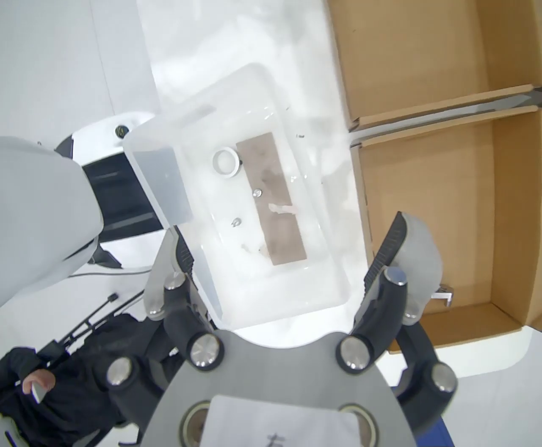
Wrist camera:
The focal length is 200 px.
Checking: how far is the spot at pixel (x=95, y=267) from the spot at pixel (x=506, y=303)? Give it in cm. 194.0cm
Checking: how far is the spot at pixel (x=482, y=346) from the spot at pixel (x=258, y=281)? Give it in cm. 44.6cm
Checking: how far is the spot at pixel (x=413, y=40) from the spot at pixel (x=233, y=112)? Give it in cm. 26.3cm
